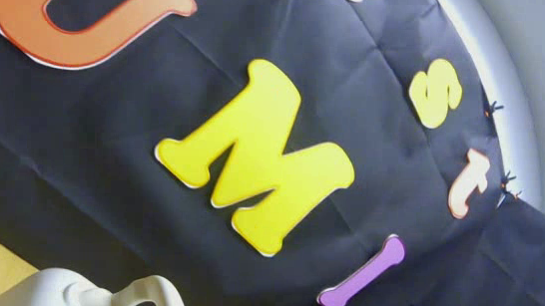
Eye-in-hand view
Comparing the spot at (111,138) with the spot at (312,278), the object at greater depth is the spot at (312,278).
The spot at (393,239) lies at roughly 77 cm from the camera.
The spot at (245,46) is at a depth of 51 cm.
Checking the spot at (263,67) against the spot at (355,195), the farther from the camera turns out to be the spot at (355,195).
